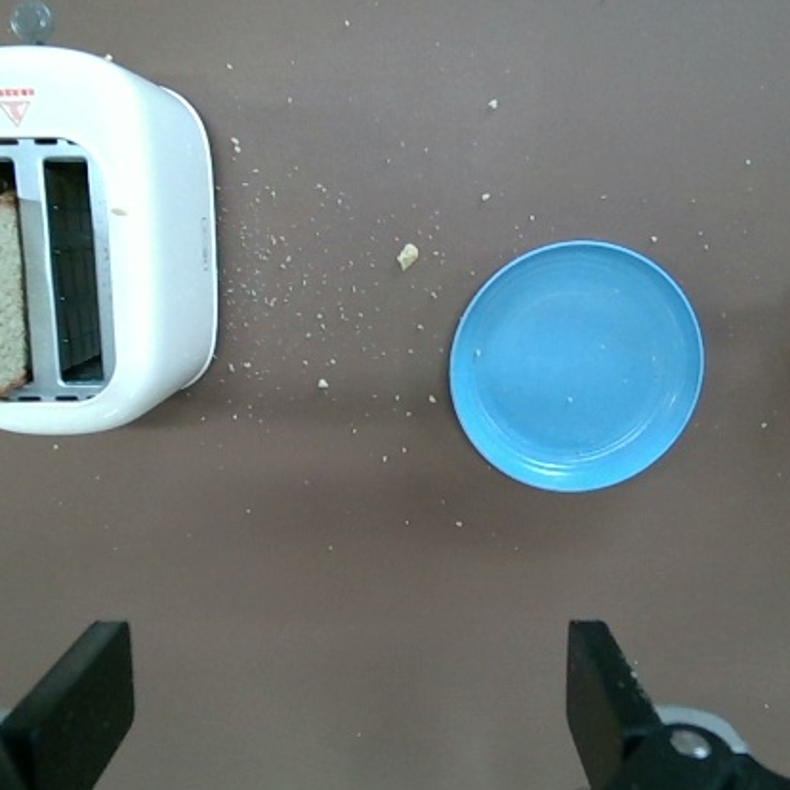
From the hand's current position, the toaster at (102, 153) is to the left.
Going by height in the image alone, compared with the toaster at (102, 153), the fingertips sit lower.
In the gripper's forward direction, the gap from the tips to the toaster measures 25.8 centimeters.
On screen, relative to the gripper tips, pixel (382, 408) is higher.
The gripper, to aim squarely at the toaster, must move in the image up.
